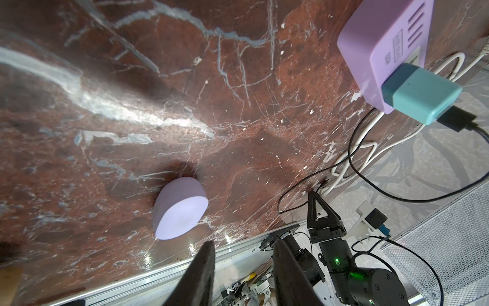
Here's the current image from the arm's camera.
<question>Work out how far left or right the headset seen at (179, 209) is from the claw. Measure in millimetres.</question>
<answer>left by 51</answer>
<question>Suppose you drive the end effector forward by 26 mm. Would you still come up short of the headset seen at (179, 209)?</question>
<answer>Yes</answer>
